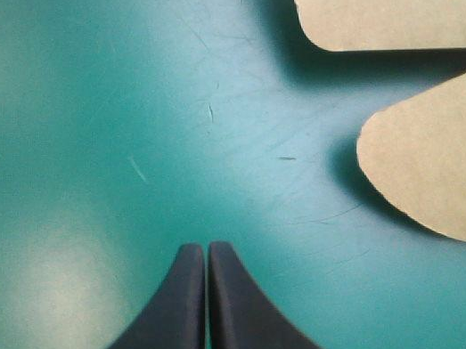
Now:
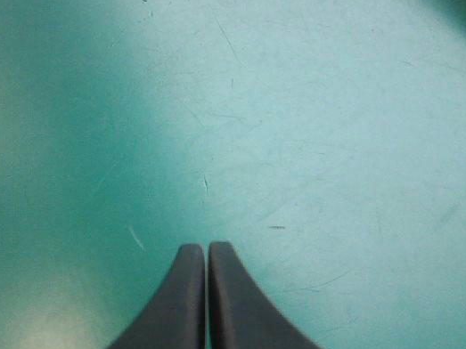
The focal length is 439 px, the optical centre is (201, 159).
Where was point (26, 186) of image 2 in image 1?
[18, 115]
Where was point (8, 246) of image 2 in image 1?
[4, 177]
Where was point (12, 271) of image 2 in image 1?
[9, 203]
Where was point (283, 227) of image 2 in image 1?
[293, 158]
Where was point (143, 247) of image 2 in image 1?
[145, 179]
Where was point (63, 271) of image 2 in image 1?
[63, 203]
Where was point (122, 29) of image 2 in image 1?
out of view
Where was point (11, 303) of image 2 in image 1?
[10, 234]
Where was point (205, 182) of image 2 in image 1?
[210, 111]
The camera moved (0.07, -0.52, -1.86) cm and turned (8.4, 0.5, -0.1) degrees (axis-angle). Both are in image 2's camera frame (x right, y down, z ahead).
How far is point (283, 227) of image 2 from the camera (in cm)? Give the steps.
Same point in image 1: (293, 158)
Lens distortion: small
With the camera's turn undone = (293, 158) rotated by (-8.4, -0.5, 0.1) degrees = (290, 223)
Disparity in x = 290 - 283 = 7 px, too small to triangulate
Depth: about 27.2 cm
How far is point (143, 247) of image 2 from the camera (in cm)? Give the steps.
Same point in image 1: (145, 179)
Lens distortion: small
With the camera's turn undone = (145, 179) rotated by (-8.4, -0.5, 0.1) degrees = (140, 244)
Disparity in x = 140 - 143 = -3 px, too small to triangulate
Depth: about 27.4 cm
